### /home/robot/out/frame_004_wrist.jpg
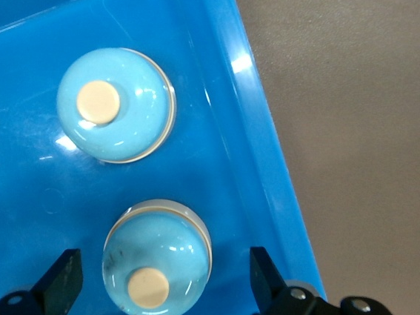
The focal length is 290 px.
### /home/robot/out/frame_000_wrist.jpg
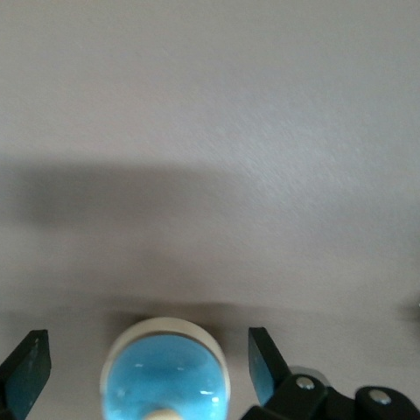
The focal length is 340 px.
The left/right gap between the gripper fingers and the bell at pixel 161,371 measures 0.7 centimeters to the right.
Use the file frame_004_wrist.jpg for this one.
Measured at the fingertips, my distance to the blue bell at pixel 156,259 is 3.0 centimeters.
